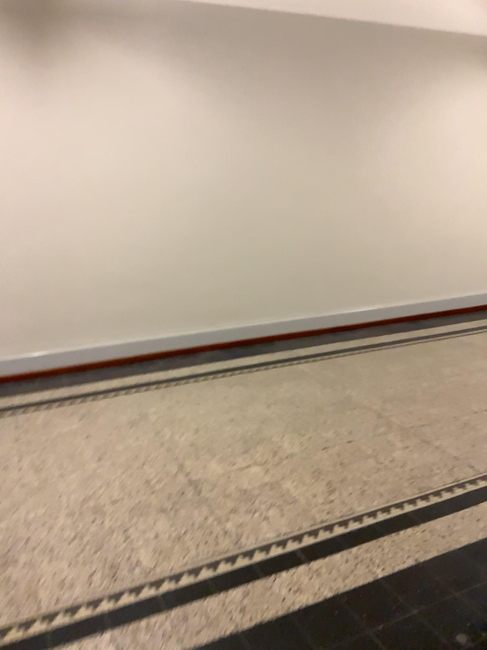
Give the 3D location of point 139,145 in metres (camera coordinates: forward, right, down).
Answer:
(4.56, -0.87, -1.46)

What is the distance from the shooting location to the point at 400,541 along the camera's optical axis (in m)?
2.35

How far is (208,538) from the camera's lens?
2.38m

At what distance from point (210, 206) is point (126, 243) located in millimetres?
847

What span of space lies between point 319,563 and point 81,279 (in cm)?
321

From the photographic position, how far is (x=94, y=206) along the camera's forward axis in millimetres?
4508

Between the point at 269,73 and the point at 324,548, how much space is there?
4.14 metres

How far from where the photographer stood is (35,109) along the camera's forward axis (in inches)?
164

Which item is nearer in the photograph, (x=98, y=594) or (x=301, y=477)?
(x=98, y=594)

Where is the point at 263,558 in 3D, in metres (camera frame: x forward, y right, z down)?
(2.24, 0.09, 1.00)

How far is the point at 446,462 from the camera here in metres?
3.00

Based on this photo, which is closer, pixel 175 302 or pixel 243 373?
pixel 243 373

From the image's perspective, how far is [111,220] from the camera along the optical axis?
15.1 ft

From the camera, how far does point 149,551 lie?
7.56 ft

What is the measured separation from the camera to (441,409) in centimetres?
374

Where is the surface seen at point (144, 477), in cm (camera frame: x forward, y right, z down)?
(289, -53, 86)

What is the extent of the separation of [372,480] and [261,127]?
3437 mm

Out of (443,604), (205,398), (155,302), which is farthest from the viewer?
(155,302)

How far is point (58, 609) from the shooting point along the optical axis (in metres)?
1.99

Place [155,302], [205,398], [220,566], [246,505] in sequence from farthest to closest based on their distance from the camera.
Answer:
[155,302]
[205,398]
[246,505]
[220,566]

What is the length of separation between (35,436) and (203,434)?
3.49ft

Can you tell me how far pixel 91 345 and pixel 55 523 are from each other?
2366 millimetres

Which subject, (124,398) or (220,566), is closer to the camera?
(220,566)
